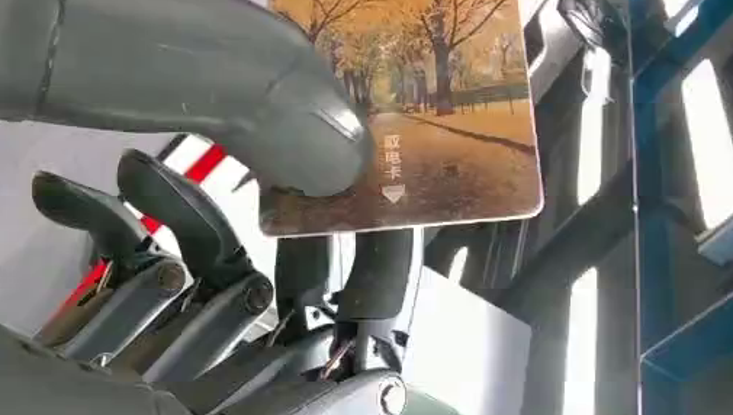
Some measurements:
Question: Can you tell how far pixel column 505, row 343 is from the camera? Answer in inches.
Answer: 166.9 inches

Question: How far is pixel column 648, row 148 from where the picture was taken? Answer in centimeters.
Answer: 380.3 centimeters

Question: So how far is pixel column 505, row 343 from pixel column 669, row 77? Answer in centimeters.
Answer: 219.3 centimeters

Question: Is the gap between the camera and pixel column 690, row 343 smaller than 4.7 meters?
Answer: yes

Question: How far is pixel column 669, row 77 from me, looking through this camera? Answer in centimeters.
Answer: 447.1 centimeters

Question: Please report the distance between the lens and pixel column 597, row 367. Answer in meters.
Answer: 3.206 meters

